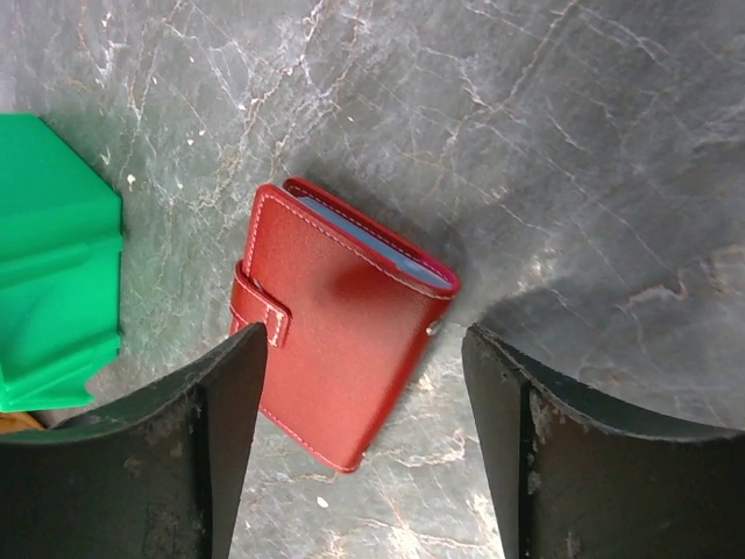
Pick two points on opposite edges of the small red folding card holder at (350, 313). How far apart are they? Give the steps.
Real size ≈ 7.8 cm
Edge pixels: (235, 274), (407, 376)
Apparent size = √((407 - 235)² + (376 - 274)²) = 200 px
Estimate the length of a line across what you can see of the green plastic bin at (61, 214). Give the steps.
Real size ≈ 17.8 cm
Edge pixels: (61, 140), (61, 407)
Apparent size = 407 - 140 = 267 px
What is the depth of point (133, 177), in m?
0.247
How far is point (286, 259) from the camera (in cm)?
16.3
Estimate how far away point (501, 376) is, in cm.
10.9
